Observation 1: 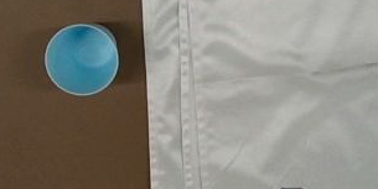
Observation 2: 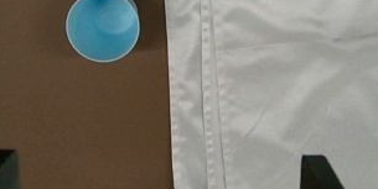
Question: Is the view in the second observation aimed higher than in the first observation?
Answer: no

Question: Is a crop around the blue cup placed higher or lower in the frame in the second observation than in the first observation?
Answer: higher

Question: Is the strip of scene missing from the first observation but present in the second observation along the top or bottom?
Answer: bottom

